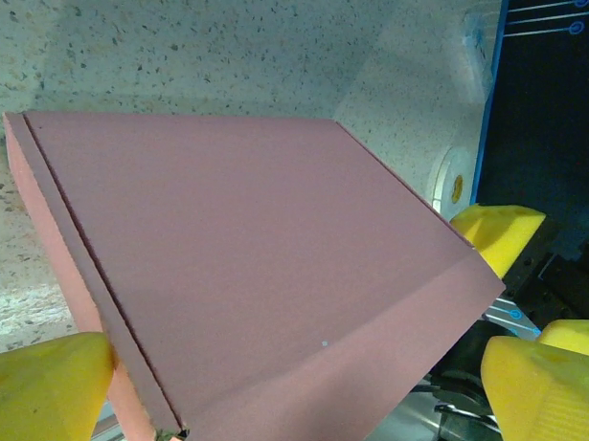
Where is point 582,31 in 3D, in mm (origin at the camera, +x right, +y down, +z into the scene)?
(423, -278, 545)

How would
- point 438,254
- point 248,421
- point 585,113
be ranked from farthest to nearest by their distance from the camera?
point 585,113 → point 438,254 → point 248,421

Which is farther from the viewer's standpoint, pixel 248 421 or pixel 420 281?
pixel 420 281

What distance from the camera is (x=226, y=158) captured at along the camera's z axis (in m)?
0.164

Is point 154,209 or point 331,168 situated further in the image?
point 331,168

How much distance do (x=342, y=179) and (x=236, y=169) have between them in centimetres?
6.4

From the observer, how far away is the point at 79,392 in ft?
0.266

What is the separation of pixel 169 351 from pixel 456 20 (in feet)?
1.625

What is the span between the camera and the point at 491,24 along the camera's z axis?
53.7 cm

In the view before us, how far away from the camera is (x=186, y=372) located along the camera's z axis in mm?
91

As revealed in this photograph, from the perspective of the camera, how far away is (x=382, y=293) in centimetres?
14.4

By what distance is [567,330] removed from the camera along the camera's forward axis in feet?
0.463

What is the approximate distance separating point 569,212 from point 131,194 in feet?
2.190

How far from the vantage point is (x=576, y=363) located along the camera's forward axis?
74mm

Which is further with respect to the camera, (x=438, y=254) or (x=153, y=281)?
(x=438, y=254)

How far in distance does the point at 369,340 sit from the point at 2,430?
0.317ft

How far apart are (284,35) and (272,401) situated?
225 millimetres

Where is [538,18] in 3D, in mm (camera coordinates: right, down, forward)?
(380, -314, 576)

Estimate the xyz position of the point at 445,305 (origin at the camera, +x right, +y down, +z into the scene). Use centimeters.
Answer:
(6.7, 3.8, 16.5)

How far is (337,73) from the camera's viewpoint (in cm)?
29.4

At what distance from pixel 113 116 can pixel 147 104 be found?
0.037 metres

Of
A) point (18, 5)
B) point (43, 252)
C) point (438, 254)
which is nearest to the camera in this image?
point (18, 5)

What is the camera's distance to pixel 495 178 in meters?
0.645
